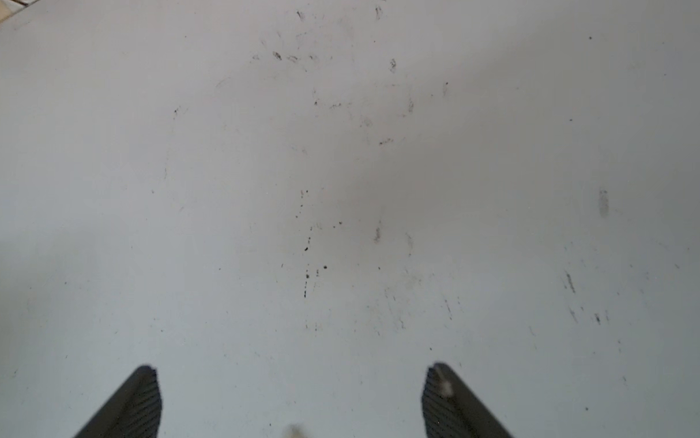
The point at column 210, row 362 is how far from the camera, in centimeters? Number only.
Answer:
24.9
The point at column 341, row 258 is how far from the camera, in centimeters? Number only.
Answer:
24.7
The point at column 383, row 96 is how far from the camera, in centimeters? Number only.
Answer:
26.5
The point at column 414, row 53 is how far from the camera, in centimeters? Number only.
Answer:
26.7
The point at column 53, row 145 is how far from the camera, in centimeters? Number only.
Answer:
32.2
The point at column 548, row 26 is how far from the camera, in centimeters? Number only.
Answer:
25.3
